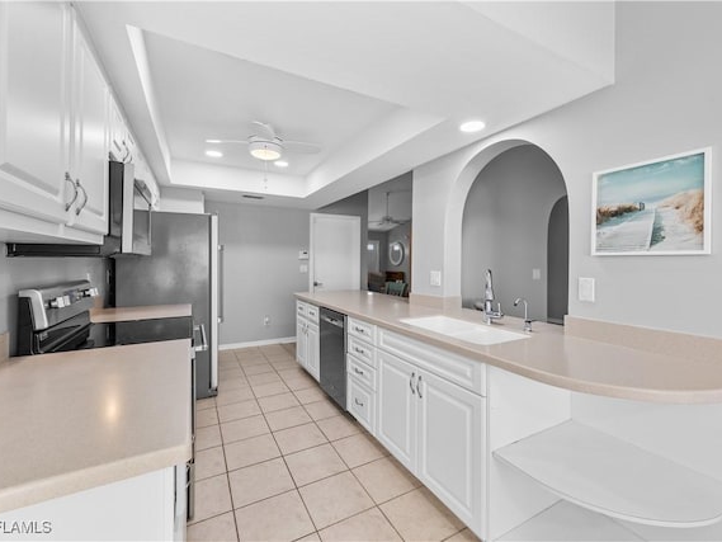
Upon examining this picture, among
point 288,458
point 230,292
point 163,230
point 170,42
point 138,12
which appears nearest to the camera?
point 138,12

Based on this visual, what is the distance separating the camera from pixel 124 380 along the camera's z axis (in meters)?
1.13

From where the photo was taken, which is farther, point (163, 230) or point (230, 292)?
point (230, 292)

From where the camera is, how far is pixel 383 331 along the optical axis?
2.15 m

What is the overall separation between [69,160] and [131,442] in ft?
2.93

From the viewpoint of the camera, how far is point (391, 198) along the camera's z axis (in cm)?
549

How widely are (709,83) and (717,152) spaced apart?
28 cm

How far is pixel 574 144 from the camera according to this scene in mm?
1726

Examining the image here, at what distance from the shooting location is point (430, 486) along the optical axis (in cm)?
171

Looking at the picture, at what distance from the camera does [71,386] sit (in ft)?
3.52

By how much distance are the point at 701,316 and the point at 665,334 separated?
0.14 metres

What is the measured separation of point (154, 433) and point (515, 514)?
154cm

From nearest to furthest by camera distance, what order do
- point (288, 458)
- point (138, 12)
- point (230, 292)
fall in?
point (138, 12)
point (288, 458)
point (230, 292)

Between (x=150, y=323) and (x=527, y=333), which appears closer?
(x=527, y=333)

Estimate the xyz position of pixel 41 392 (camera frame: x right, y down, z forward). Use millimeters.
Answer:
(-943, 360, 1009)

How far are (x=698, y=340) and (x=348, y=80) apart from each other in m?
1.86

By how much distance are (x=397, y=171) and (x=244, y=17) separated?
6.73 ft

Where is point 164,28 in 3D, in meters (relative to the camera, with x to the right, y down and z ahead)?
(-0.73, -0.90, 1.26)

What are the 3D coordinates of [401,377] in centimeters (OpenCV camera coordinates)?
(24, 62, 194)

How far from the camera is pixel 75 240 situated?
3.93ft

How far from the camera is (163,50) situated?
72.7 inches

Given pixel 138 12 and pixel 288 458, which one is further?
pixel 288 458

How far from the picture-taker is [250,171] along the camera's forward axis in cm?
410
